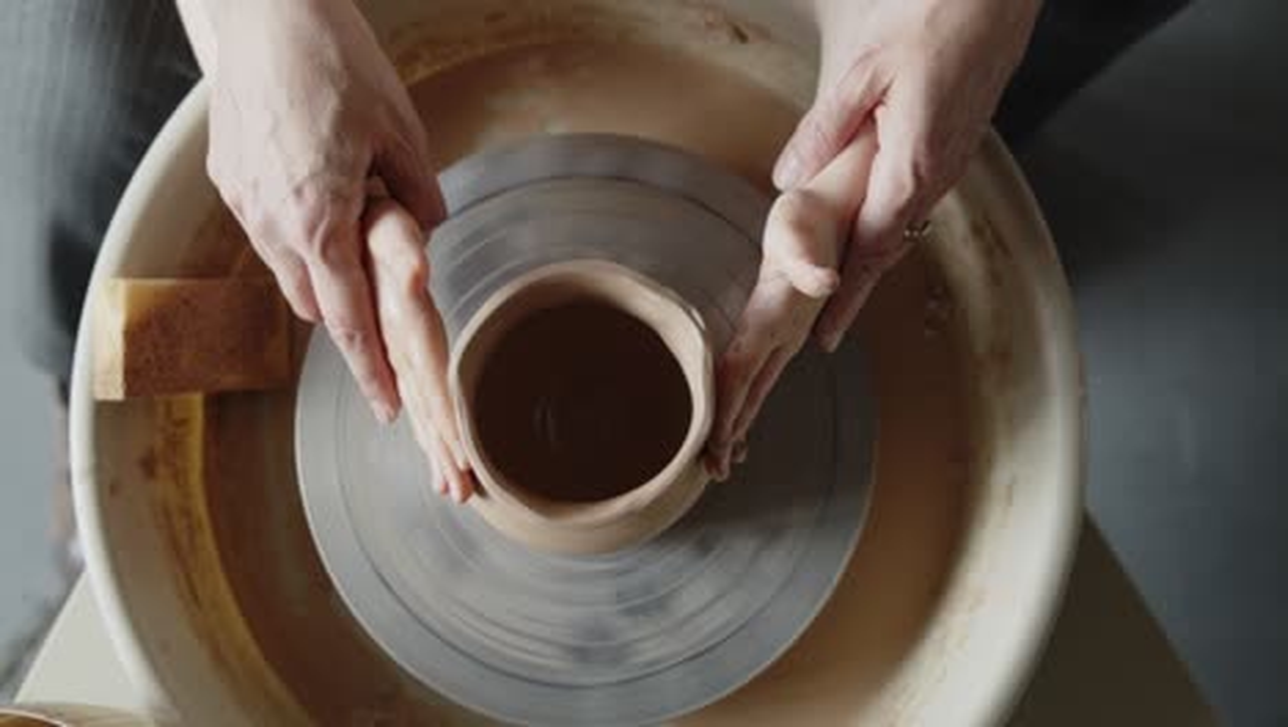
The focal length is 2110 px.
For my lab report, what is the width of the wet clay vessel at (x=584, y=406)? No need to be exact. 13cm
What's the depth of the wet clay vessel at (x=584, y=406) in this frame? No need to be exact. 98cm
